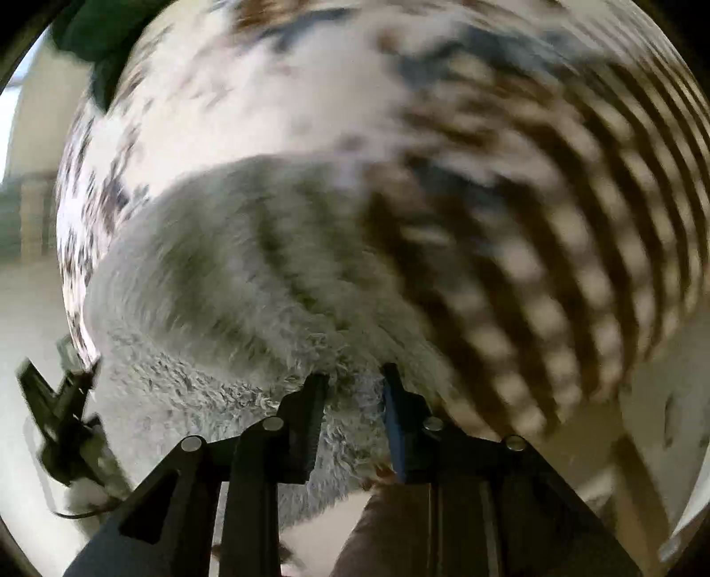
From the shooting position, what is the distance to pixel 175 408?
0.112m

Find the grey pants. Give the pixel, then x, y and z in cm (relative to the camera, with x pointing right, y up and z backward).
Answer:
(249, 266), at (-3.9, 1.5, -10.6)

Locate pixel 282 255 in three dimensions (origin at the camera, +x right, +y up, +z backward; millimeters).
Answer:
(-25, 19, -106)

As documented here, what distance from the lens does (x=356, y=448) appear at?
0.108m

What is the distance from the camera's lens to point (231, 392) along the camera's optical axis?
0.109m

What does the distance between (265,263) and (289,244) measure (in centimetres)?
1.2

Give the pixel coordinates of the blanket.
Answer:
(554, 221)

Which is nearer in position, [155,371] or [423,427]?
[423,427]

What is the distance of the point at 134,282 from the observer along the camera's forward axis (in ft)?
0.347

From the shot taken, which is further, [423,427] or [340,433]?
[340,433]

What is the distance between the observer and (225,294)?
0.107 metres

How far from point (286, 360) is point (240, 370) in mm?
22

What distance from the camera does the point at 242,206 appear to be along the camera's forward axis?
10.7 cm

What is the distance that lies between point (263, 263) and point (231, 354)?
0.040m

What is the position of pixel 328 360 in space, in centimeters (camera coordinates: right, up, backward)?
(-0.7, -2.2, -10.5)

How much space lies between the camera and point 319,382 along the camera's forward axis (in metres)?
0.098

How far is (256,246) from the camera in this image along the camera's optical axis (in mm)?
106

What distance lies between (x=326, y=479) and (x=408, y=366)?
0.068 m
